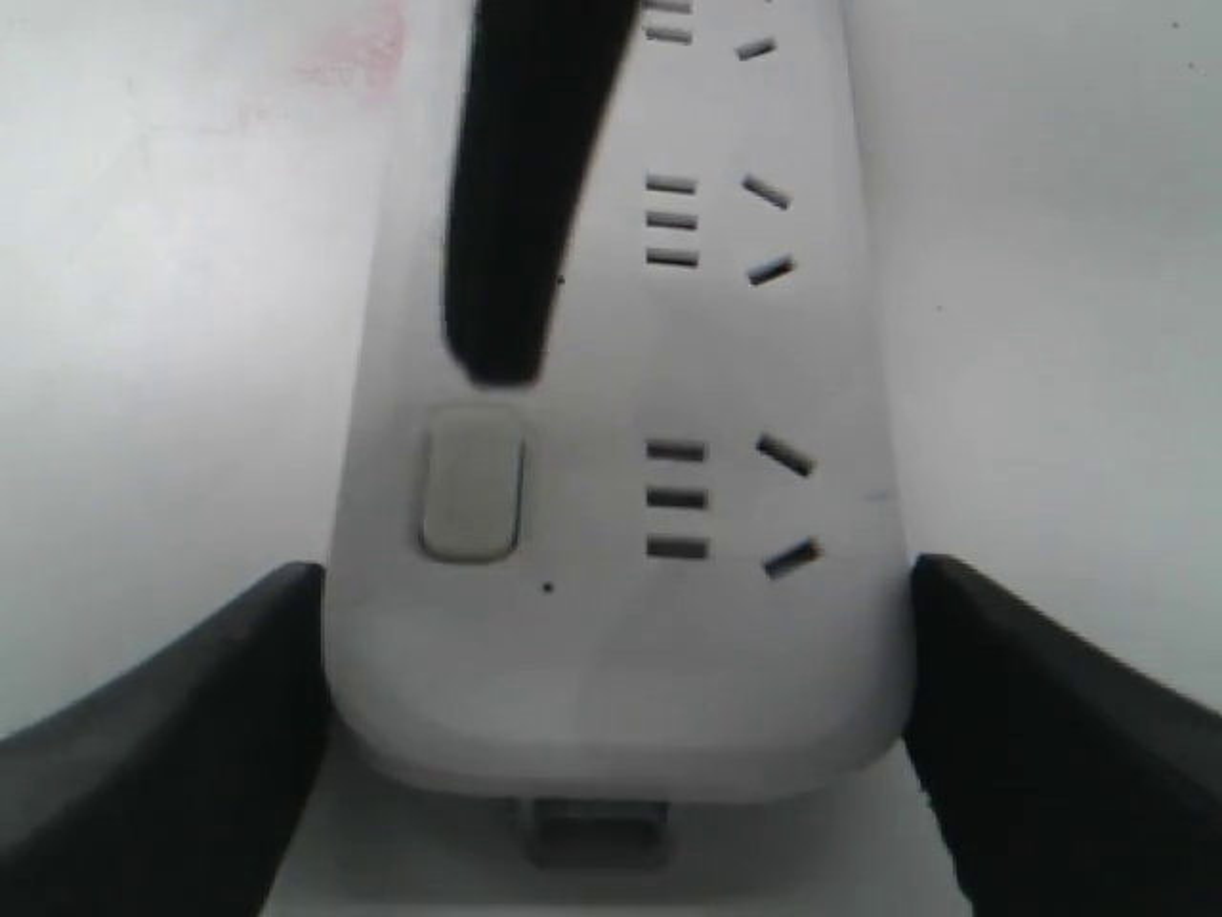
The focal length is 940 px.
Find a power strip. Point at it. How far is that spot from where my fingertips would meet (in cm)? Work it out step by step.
Where the fingertips would meet: pixel (620, 666), depth ≈ 12.0 cm
Power strip: pixel (631, 633), depth ≈ 10.1 cm
Ahead = object depth - fingertip depth = 10.1 - 12.0 = -1.9 cm
Right of the fingertips ≈ 0.1 cm
Down from the fingertips ≈ -0.9 cm
Total distance = sqrt(ahead^2 + right^2 + down^2) = sqrt((-1.9)^2 + 0.1^2 + (-0.9)^2) = 2.1 cm
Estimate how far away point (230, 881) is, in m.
0.093
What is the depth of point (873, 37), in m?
0.197
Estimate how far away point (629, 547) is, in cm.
10.4
